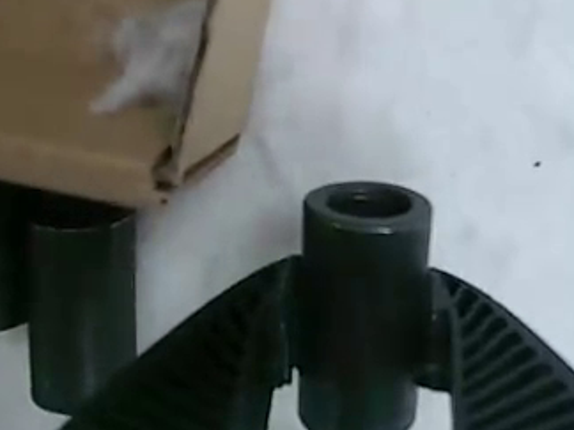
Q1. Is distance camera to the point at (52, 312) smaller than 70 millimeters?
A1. no

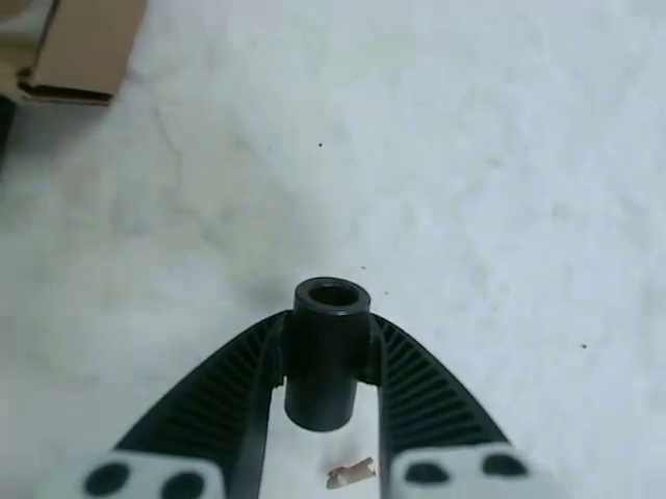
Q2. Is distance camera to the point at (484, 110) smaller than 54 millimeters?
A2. no

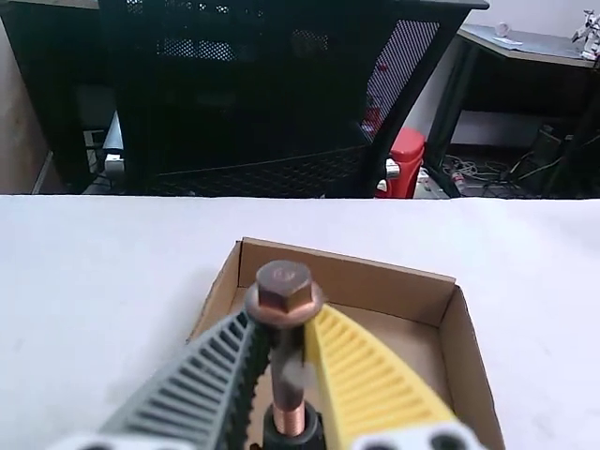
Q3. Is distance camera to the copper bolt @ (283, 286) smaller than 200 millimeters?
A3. yes

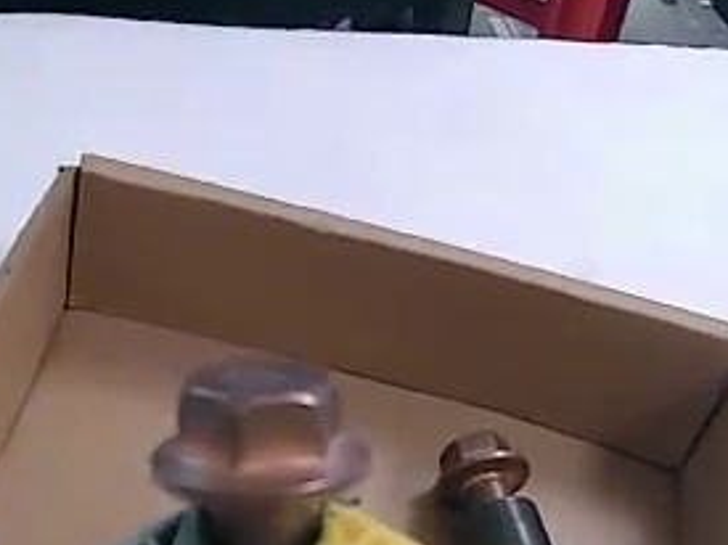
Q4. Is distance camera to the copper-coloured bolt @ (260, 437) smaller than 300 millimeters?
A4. yes

